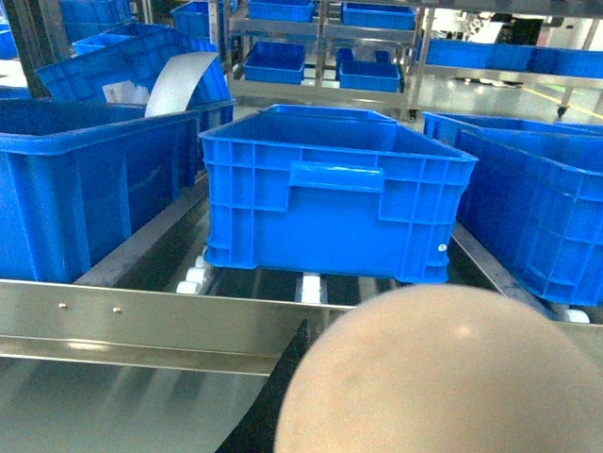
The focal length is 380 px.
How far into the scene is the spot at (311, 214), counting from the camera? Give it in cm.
44.6
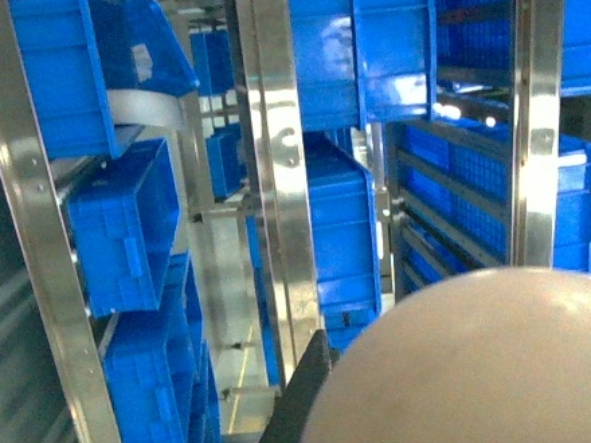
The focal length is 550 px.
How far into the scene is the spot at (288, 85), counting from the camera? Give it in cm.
111.7
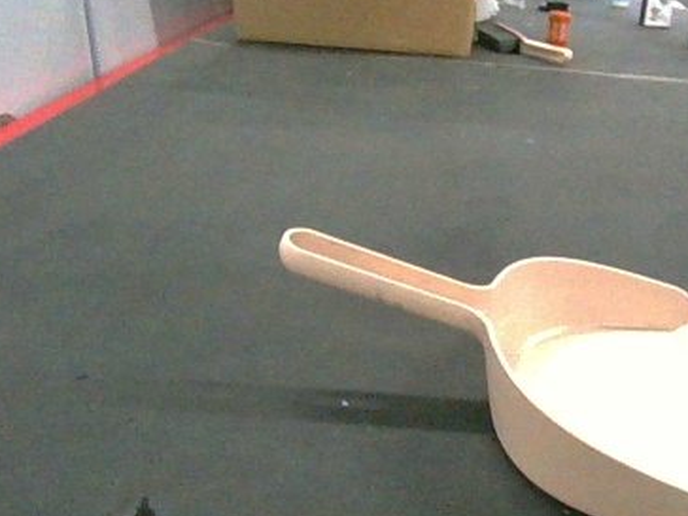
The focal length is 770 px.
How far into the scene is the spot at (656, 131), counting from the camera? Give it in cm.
106.4
